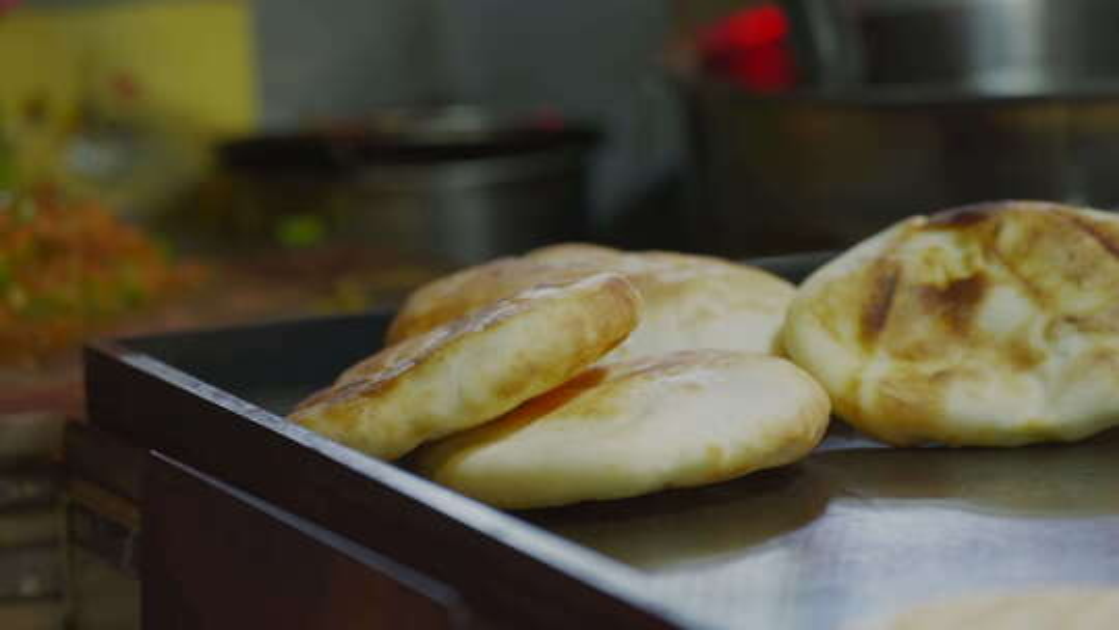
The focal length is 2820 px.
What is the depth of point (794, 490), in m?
0.956
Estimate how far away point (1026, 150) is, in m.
1.888
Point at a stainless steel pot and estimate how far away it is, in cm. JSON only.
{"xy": [425, 183], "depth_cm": 224.8}
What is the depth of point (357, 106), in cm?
274.6
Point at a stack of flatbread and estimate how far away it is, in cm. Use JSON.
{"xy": [581, 378], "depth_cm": 100.5}
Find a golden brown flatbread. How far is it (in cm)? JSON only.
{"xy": [639, 430], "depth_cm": 93.7}
